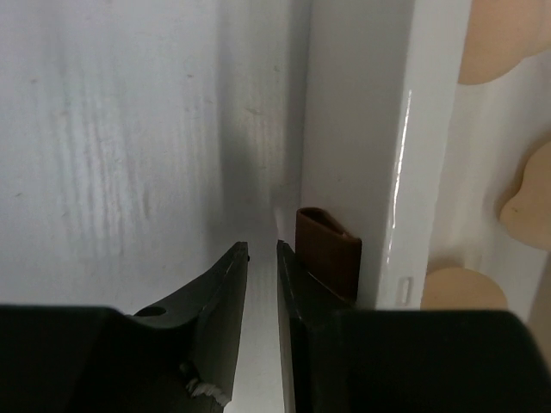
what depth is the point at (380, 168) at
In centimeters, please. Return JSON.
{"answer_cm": 8}
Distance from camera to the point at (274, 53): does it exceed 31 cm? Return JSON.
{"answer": false}
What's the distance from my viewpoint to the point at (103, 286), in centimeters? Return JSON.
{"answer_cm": 15}
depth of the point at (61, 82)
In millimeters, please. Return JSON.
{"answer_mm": 120}
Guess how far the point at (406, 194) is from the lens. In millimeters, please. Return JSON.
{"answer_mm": 81}
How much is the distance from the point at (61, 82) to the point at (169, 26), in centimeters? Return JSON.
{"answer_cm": 4}
